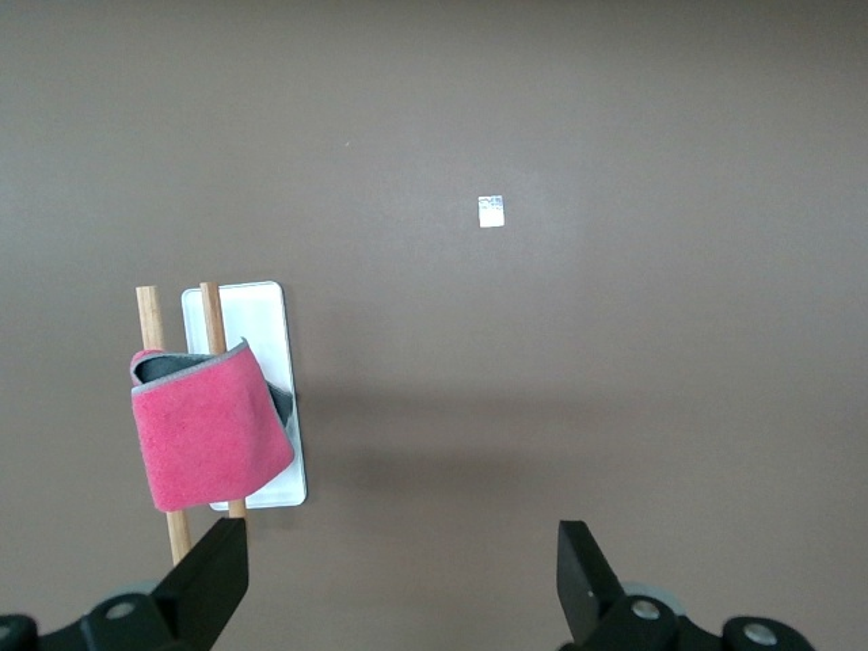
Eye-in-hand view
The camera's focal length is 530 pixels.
How far sideways must you move the gripper to be aligned with the white tray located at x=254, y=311, in millimetres? No need to be exact. Don't use digits.
=> left by one hundred eighty-one millimetres
Give the along-axis distance from the fingertip plane to the white tray. [millimetres] No need to be exact. Don't use digits.
=> three hundred eighty-four millimetres
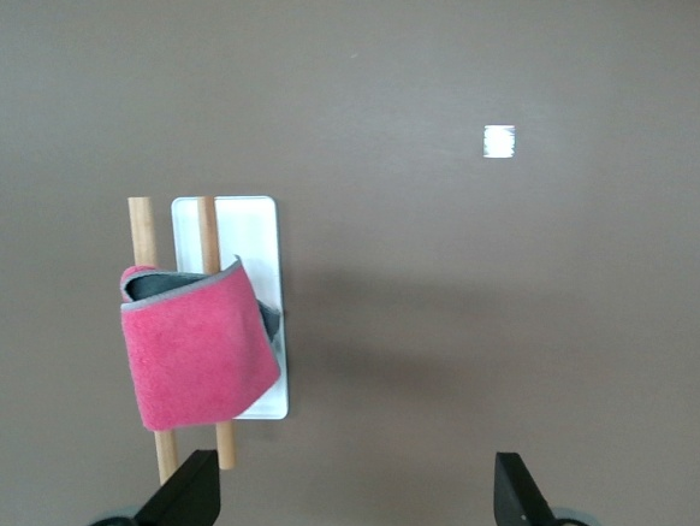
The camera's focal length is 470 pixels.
How far sideways must you move the gripper to be aligned with the white tray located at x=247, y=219, in millimetres? No need to be exact. Don't use digits.
=> left by one hundred thirty-three millimetres
Give the along-axis distance from the fingertip plane to the white tray. [millimetres] No need to be exact. Don't use digits.
=> three hundred fourteen millimetres
